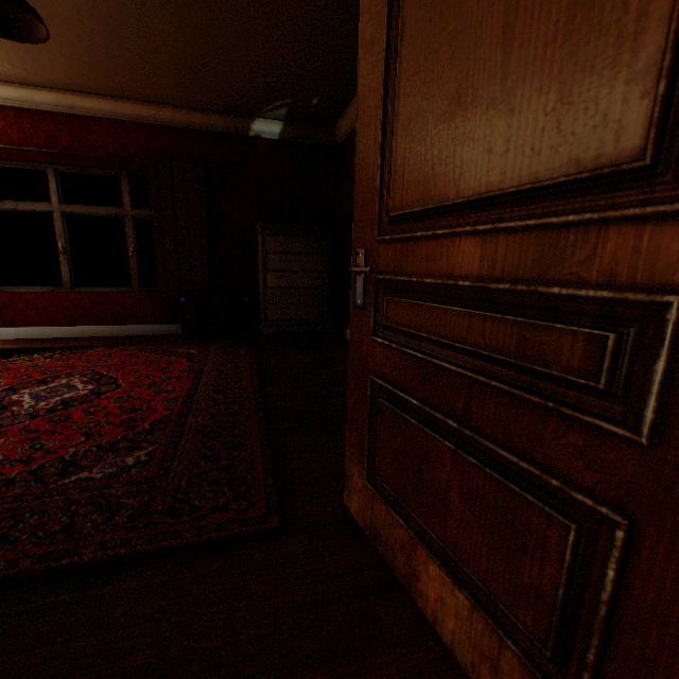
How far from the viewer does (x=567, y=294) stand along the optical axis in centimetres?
64

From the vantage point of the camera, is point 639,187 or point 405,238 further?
point 405,238

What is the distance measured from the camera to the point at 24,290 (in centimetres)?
479

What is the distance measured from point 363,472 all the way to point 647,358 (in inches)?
44.5

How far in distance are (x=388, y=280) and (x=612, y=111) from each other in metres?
0.70

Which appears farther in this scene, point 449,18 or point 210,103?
point 210,103

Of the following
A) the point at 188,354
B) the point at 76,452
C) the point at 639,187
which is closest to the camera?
the point at 639,187

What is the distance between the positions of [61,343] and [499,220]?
567 centimetres

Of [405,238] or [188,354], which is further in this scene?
[188,354]

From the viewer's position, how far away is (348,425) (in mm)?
1557

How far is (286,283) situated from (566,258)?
177 inches

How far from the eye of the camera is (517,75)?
0.70 m

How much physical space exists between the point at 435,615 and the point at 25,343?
18.9 feet

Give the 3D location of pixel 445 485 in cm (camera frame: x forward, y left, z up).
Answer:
(99, -31, -43)

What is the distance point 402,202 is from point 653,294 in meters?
0.71

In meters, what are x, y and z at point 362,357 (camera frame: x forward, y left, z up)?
(1.39, -0.09, -0.07)

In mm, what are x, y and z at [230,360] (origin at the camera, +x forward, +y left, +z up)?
(3938, 1261, -240)

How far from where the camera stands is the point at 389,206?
1.13 m

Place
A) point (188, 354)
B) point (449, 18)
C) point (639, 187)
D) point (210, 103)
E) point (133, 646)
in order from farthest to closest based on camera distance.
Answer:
point (210, 103), point (188, 354), point (133, 646), point (449, 18), point (639, 187)

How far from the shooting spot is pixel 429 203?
97cm

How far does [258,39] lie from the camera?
127 inches

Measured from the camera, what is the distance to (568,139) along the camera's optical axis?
2.05 feet

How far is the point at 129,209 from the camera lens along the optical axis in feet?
16.2
